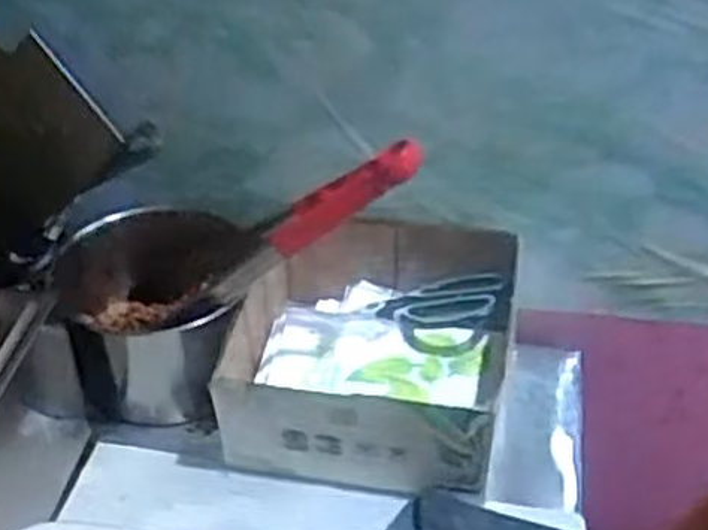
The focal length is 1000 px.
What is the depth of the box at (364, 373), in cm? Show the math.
Endpoints: (219, 357), (511, 357)
Real size ≈ 24.1 cm
Size in pixels = 511 - 219 = 292 px
Depth = focal length · real size / size in pixels = 1000 · 24.1 / 292 = 82.5 cm
